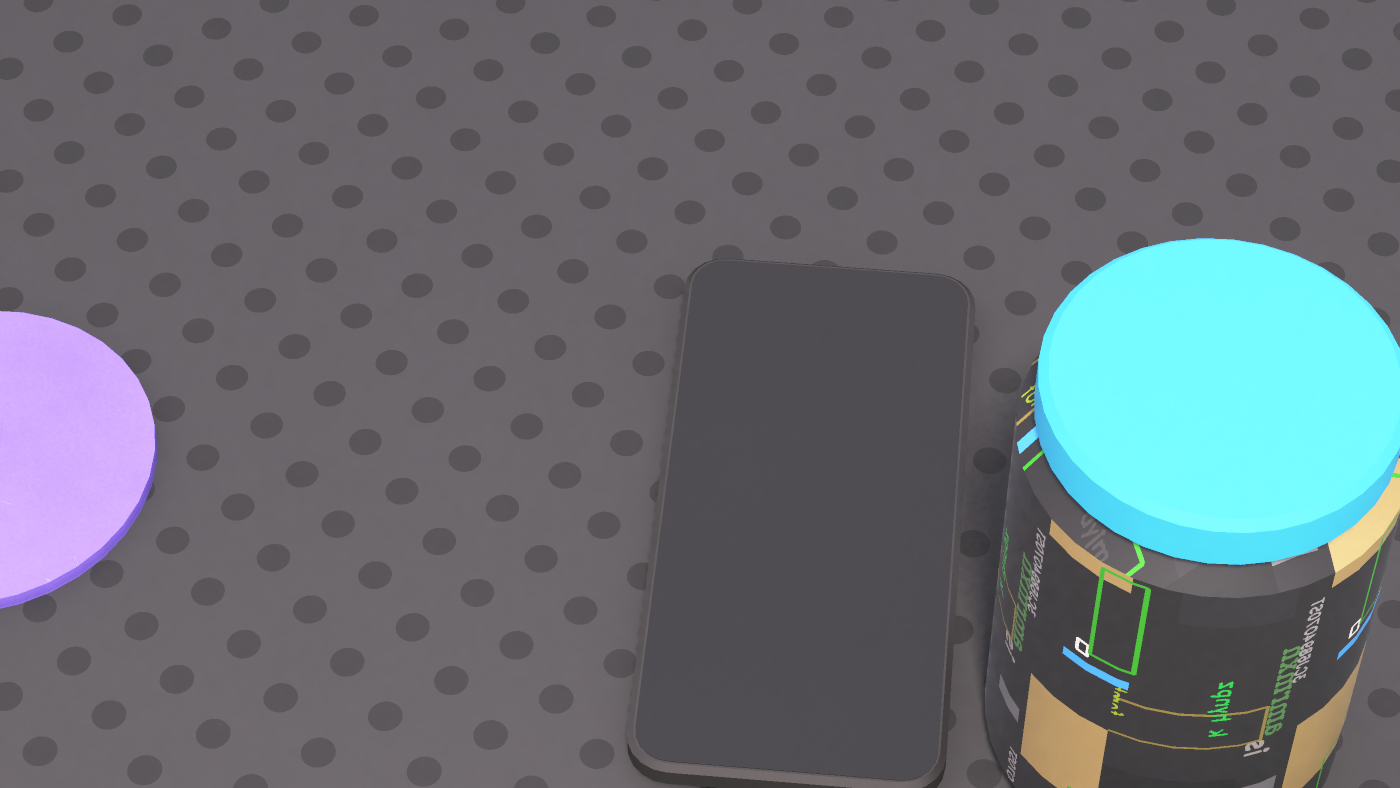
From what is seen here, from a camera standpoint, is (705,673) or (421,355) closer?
(705,673)

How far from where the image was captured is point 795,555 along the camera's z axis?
0.830 m

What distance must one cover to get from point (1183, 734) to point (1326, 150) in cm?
23.4

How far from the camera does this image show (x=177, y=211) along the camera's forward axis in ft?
2.975

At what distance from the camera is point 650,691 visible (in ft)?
2.649

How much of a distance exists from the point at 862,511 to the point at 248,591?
0.149 metres

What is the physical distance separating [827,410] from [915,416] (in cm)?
2.2

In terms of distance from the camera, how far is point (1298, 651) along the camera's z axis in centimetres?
71.9

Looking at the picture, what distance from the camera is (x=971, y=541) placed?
843mm

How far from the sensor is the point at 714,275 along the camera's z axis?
88.2 centimetres

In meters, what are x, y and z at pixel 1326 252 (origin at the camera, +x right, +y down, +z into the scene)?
(0.161, -0.036, 0.897)

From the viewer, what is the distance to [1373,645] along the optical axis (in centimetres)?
82.4

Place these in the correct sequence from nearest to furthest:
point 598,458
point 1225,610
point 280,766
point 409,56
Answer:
1. point 1225,610
2. point 280,766
3. point 598,458
4. point 409,56

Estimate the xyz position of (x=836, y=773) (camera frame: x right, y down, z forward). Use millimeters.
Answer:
(31, 86, 794)

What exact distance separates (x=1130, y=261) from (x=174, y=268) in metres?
0.283

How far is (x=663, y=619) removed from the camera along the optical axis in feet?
2.689
